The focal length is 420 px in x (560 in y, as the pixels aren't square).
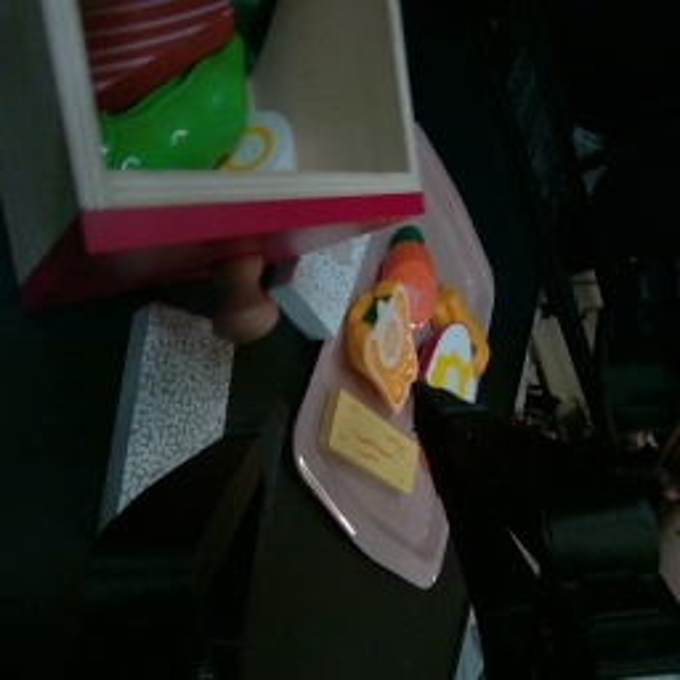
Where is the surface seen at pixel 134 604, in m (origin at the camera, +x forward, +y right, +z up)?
(0.068, -0.034, -0.033)

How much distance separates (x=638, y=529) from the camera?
72 mm

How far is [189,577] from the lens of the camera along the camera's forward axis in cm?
6.9

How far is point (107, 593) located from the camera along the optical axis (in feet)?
0.22

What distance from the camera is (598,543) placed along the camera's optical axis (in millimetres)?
72

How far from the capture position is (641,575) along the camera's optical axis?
7.2 centimetres

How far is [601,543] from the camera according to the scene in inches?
2.82

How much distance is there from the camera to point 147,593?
0.225 ft

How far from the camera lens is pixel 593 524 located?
7.2 centimetres

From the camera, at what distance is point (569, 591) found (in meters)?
0.07
